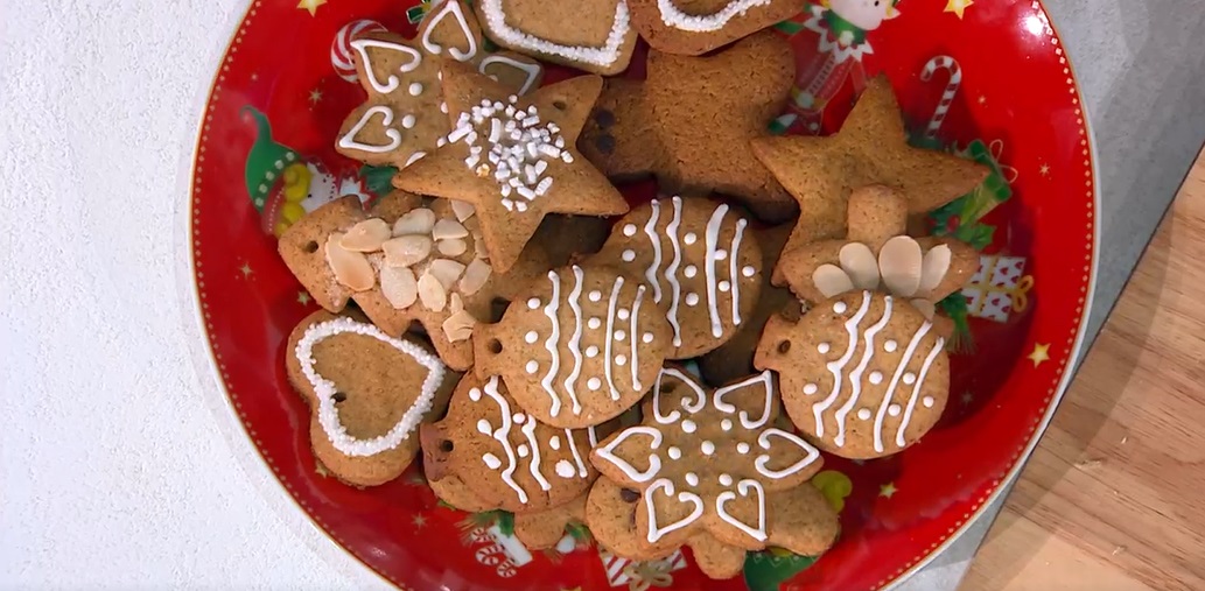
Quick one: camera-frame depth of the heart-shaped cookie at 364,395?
That's 39.3 cm.
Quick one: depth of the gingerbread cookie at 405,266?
That's 37.6 cm.
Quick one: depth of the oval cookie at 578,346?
That's 36.3 cm.
